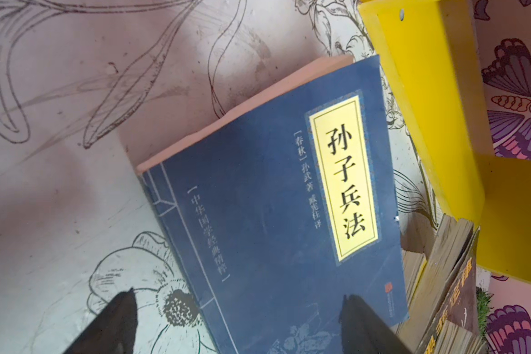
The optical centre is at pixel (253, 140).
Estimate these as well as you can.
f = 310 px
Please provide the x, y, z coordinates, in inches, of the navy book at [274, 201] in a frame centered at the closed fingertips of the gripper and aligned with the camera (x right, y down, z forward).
[0.8, -0.8, 2.4]
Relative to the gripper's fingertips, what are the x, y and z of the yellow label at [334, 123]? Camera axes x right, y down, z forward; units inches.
[2.1, -2.3, 2.7]
